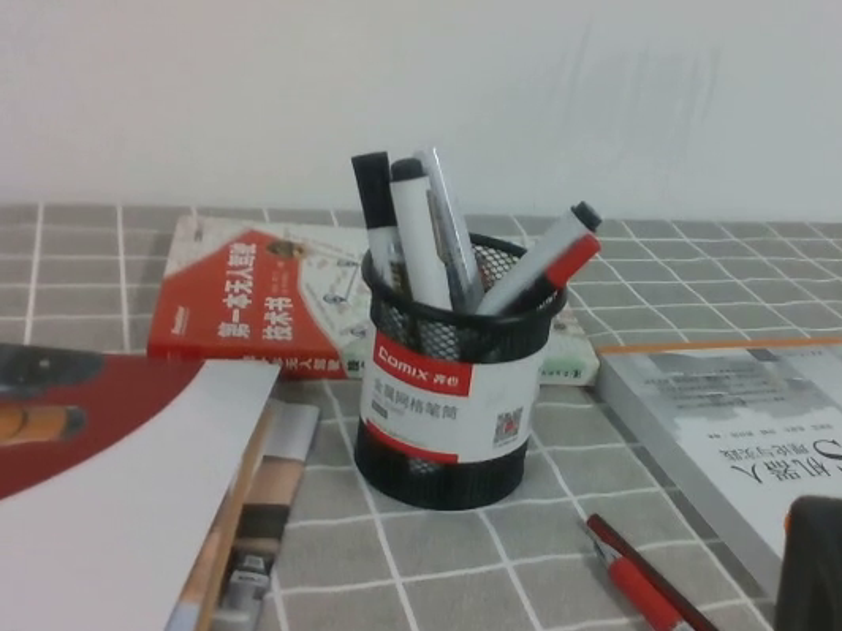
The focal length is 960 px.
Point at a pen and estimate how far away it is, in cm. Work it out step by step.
Position in the image: (567, 245)
Edges: (526, 252), (560, 286)
Apparent size = sqrt((560 - 526)**2 + (286 - 252)**2) = 48 px
Physical size ~ 2.1 cm
Depth = focal length * physical size / apparent size = 960 * 2.1 / 48 = 42.0 cm
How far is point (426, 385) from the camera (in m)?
0.407
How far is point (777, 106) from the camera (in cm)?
80.3
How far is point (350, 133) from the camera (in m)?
0.701
